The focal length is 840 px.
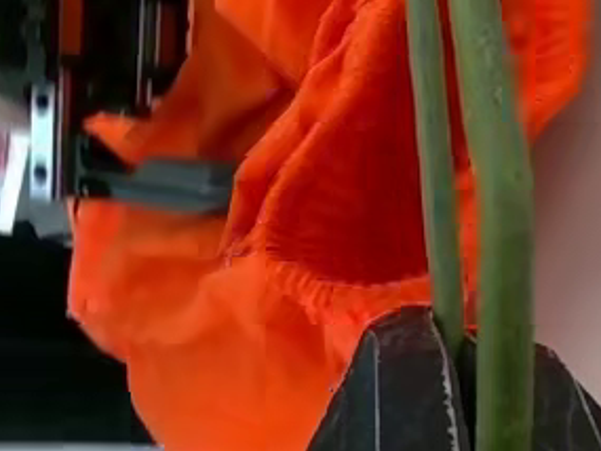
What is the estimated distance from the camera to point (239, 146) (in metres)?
0.26

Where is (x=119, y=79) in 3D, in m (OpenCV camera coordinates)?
(-0.053, -0.043, 0.259)

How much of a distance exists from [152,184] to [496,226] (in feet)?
0.62

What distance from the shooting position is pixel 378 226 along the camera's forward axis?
170mm

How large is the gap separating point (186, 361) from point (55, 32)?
10.8cm

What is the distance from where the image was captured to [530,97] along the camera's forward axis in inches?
5.77

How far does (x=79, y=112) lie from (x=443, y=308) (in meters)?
0.18

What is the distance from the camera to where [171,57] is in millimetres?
267

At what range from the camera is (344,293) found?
156 mm

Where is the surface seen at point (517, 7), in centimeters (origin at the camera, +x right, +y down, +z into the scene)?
(3.9, -3.9, 14.8)

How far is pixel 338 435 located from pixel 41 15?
192mm

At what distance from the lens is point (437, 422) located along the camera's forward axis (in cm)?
6.6

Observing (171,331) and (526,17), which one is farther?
(171,331)

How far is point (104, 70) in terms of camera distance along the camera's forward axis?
0.831ft

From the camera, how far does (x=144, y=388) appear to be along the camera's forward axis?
0.30 meters

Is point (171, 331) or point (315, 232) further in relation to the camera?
point (171, 331)

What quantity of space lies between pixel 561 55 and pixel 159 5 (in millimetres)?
151

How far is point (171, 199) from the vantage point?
0.803 ft

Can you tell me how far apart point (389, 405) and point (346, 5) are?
126 mm

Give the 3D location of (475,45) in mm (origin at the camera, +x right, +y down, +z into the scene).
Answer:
(14, -14, 66)
